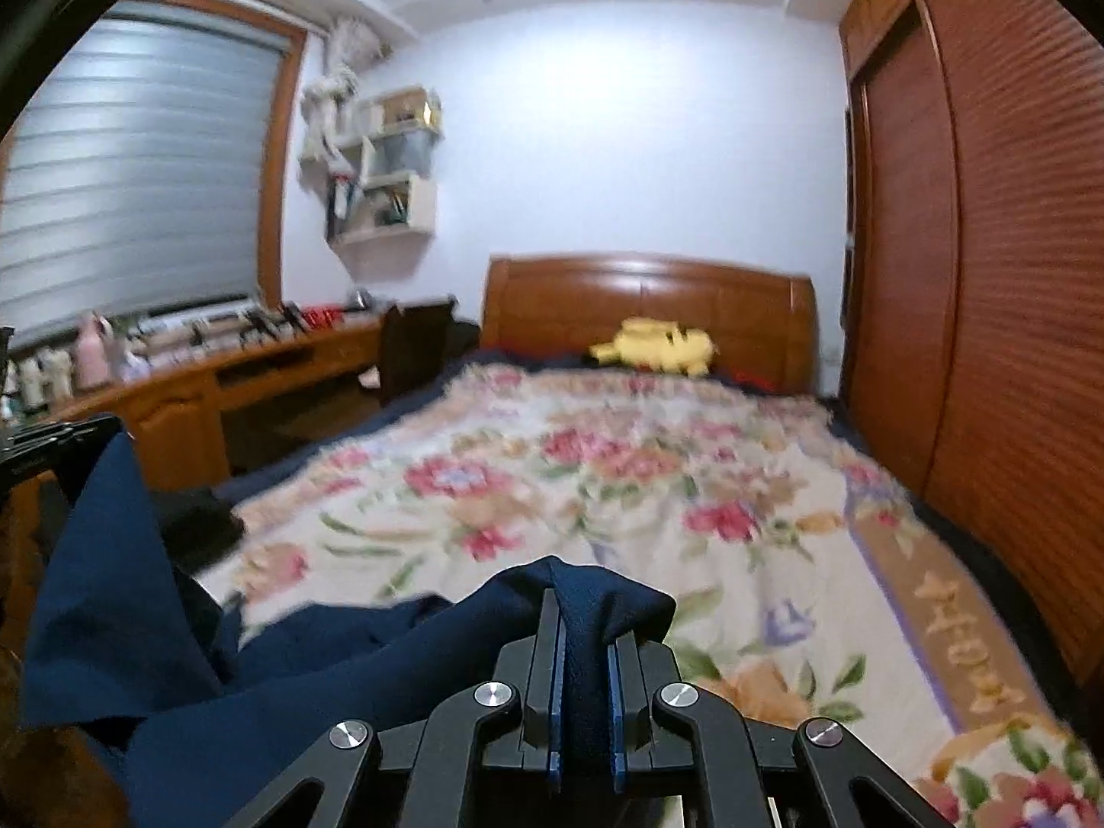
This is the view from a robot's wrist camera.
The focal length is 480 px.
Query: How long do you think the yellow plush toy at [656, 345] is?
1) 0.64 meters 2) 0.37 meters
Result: 2
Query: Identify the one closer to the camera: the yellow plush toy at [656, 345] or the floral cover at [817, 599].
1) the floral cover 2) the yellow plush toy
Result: 1
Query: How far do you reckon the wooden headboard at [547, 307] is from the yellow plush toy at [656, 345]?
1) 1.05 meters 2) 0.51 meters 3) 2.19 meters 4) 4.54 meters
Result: 2
